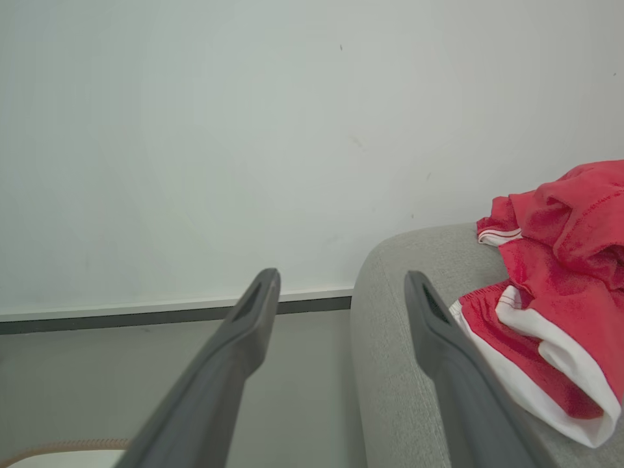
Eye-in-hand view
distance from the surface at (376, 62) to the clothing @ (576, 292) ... 530 mm
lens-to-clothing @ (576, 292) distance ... 194 mm
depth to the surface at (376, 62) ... 587 mm
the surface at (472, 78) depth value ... 589 mm
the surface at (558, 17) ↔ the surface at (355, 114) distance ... 405 mm
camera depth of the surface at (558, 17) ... 535 mm
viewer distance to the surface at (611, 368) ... 155 mm
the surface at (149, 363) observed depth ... 734 mm
